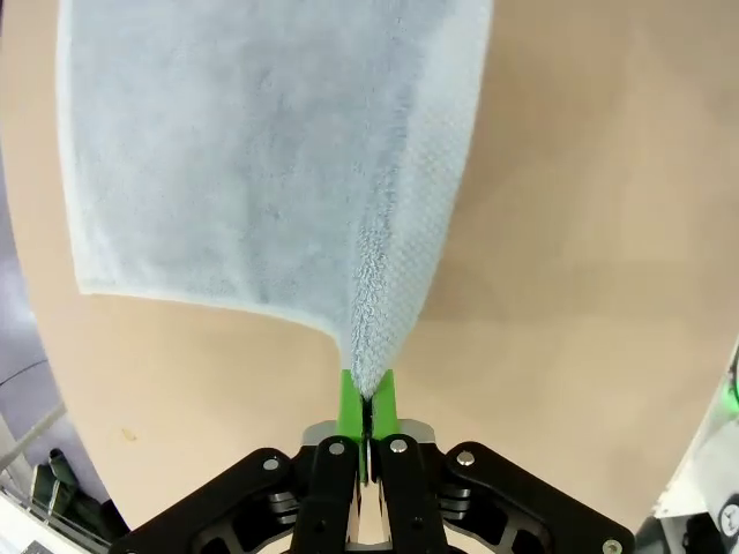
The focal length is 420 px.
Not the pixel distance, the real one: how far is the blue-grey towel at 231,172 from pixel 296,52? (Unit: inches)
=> 3.1 in
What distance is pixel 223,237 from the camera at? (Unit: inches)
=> 9.7 in
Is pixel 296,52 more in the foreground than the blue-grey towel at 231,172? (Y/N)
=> Y
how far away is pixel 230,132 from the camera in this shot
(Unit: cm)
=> 22.0 cm
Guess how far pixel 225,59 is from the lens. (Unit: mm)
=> 204 mm
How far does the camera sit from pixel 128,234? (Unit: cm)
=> 26.1 cm
